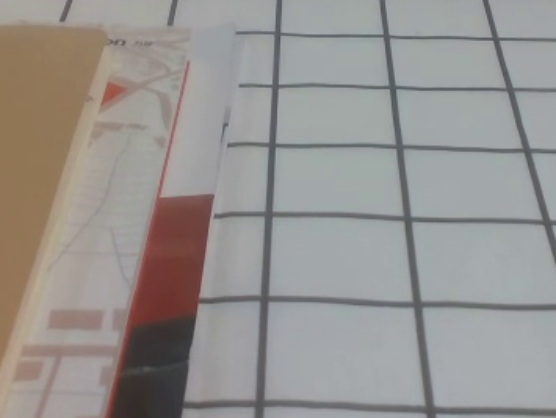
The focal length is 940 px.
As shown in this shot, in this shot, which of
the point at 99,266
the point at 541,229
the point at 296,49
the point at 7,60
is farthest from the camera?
the point at 296,49

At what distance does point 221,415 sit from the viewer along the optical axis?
257 mm

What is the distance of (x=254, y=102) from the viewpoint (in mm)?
363

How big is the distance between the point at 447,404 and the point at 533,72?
17.1cm

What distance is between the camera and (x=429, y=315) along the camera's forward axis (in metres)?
0.283

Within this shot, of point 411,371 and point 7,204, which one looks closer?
point 411,371

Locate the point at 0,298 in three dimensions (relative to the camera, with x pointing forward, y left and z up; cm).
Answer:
(26.4, 7.6, -2.5)

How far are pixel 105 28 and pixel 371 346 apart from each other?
0.185 m

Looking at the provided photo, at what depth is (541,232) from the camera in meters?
0.310

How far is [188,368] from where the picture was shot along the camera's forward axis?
0.267 m

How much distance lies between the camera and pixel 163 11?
41.3 cm

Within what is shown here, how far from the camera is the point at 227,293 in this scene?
28.9cm

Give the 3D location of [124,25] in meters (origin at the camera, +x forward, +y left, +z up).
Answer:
(0.394, 0.064, 0.076)

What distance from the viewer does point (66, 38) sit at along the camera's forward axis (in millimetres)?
359

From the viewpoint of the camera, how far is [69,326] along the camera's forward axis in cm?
26.6

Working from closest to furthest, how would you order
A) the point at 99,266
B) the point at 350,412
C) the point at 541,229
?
the point at 350,412 → the point at 99,266 → the point at 541,229

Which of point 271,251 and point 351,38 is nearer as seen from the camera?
point 271,251

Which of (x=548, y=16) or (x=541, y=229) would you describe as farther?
(x=548, y=16)

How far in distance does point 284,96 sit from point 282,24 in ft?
0.176

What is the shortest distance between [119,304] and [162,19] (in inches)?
6.79

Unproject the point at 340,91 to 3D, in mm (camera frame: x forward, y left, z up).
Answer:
(369, -25, 46)

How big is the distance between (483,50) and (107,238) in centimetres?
18.4

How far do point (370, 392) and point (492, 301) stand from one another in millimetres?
52
